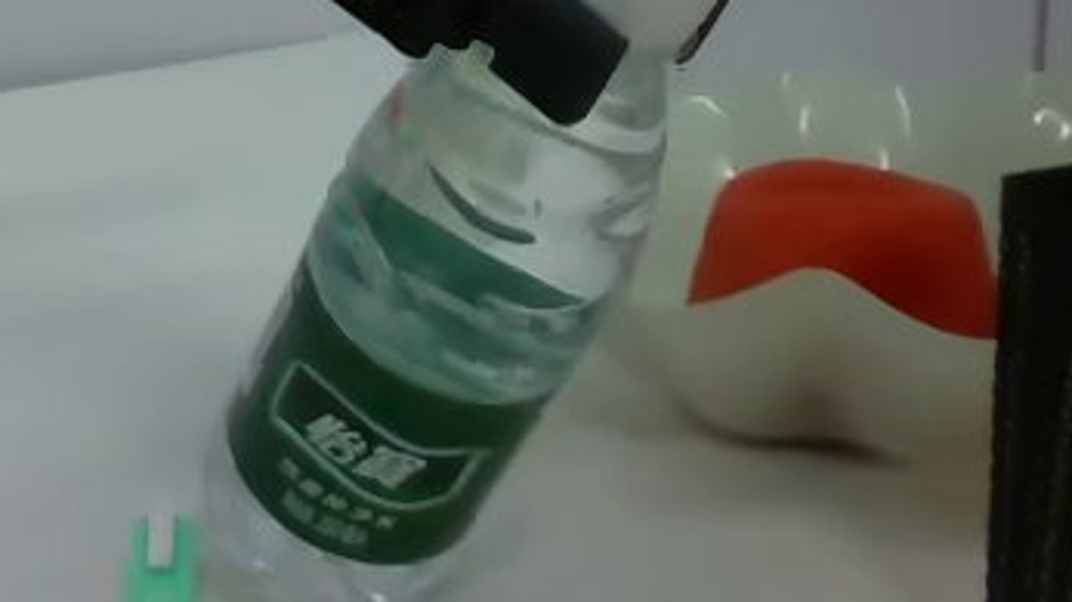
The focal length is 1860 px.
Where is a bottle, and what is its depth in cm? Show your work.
Location: (483, 226)
Edge pixels: (344, 175), (598, 327)
Span in pixels = sqrt((598 - 344)^2 + (327 - 175)^2) = 296 px
Actual span ≈ 5.8 cm
Depth = focal length * actual span / span in pixels = 1860 * 5.8 / 296 = 36.4 cm
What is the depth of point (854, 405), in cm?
45.4
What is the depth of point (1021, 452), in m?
0.348
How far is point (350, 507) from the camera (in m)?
0.383
